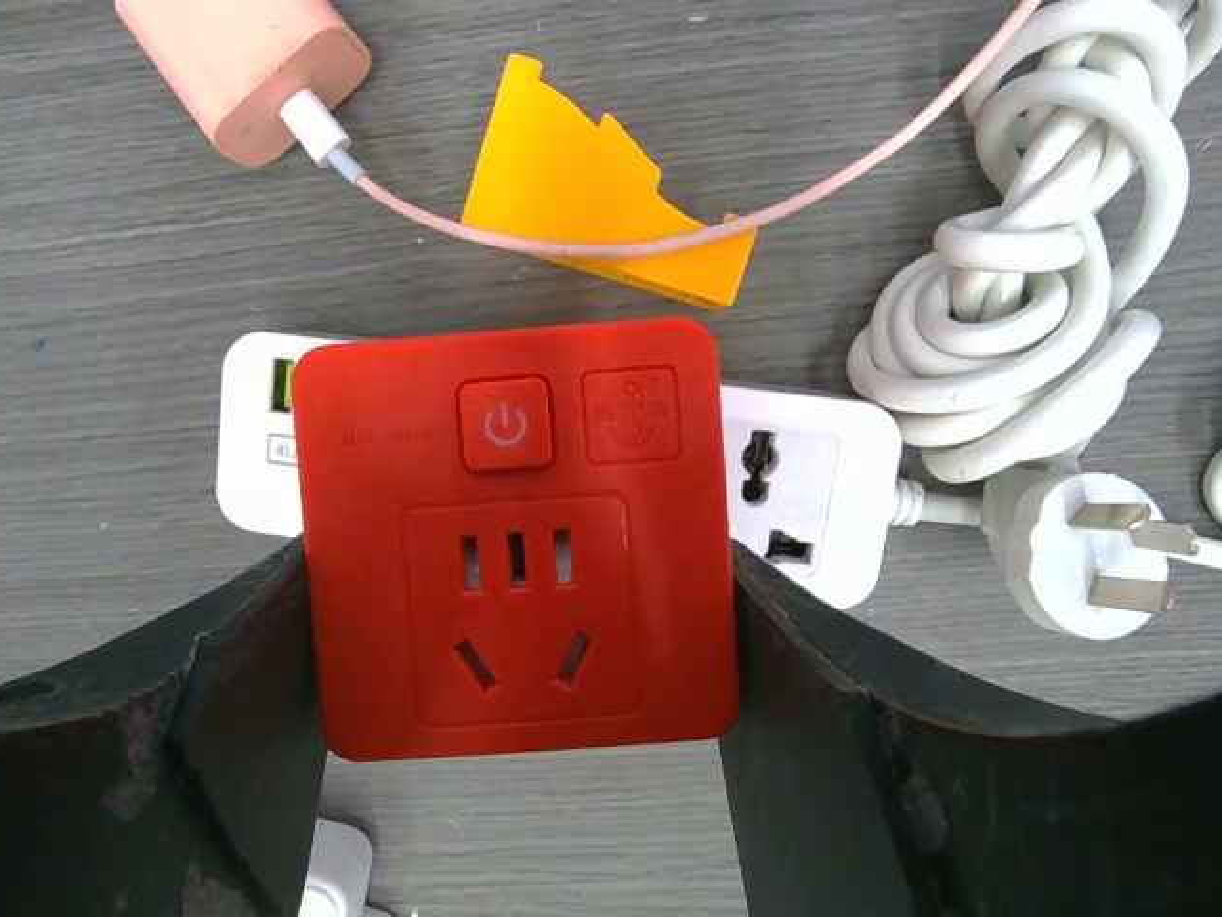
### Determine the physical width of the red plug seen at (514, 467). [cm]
5.8 cm.

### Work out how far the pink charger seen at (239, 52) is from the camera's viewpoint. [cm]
18.5 cm.

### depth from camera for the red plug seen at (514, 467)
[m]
0.112 m.

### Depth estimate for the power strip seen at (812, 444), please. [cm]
18.5 cm.

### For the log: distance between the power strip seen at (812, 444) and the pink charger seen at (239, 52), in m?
0.156 m.

